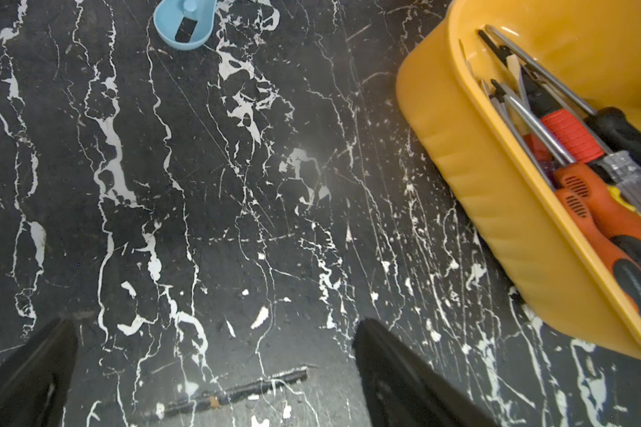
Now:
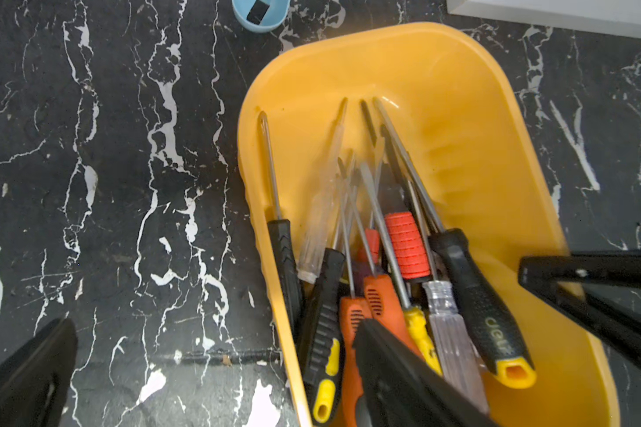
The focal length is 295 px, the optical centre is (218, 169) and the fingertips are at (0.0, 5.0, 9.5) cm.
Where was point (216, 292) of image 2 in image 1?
[192, 329]
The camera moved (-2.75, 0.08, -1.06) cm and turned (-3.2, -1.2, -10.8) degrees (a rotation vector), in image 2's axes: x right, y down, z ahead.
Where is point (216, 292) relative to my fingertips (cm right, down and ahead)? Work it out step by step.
Match in image 1: (192, 329)
Lens distortion: small
Corrected for the turn = (192, 329) rotated by (3.2, 1.2, 10.8) degrees = (172, 301)
Disparity in x = 172 - 216 = -44 px
Pixels from centre = 172 - 218 = -46 px
Depth = (focal length × move right - pixels from centre × move ahead) / disparity = (295 × (-2.75) - (-46) × (-1.06)) / (-44) = (-811.25 - 48.76) / (-44) = -860.01 / (-44) = 19.5 cm
Right of the camera ≈ -0.1 cm
Down from the camera ≈ 7.7 cm
Offset = (right, down, depth) - fingertips = (-0.1, 7.7, 19.5) - (0.0, 5.0, 9.5) = (-0.1, 2.7, 10.0) cm
If I closed now, would that point be between the fingertips? no
